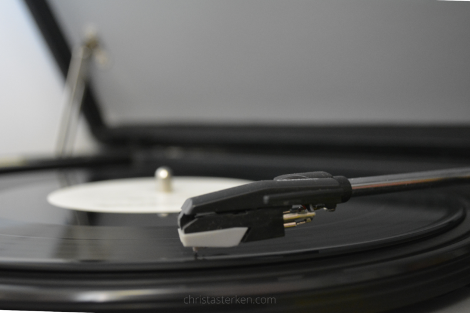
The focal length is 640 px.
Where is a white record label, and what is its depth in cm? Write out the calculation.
Location: (136, 194)
Opposite edges: (49, 201), (248, 181)
Apparent size = sqrt((248 - 49)^2 + (201 - 181)^2) = 200 px
True size: about 9.4 cm
Distance = focal length * true size / apparent size = 640 * 9.4 / 200 = 30.1 cm
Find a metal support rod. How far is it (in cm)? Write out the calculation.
Location: (72, 101)
Opposite edges: (63, 156), (84, 44)
Apparent size = sqrt((84 - 63)^2 + (156 - 44)^2) = 114 px
True size: about 7.8 cm
Distance = focal length * true size / apparent size = 640 * 7.8 / 114 = 43.8 cm
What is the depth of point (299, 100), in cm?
36.5
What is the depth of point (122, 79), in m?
0.457
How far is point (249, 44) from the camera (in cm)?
35.9
